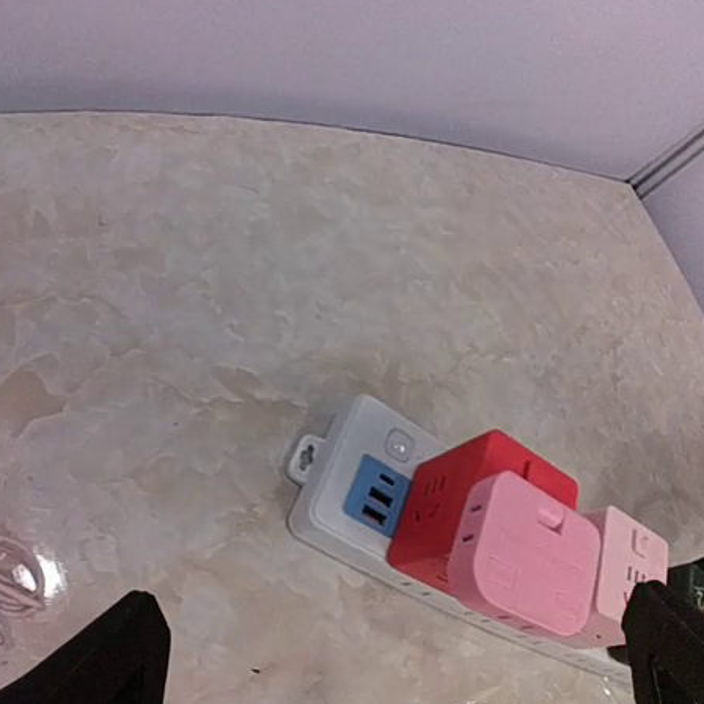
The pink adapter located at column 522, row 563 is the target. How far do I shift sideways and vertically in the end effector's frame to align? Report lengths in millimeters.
right by 52 millimeters / down by 76 millimeters
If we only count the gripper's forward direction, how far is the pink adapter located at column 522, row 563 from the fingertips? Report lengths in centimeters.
8.1 centimeters
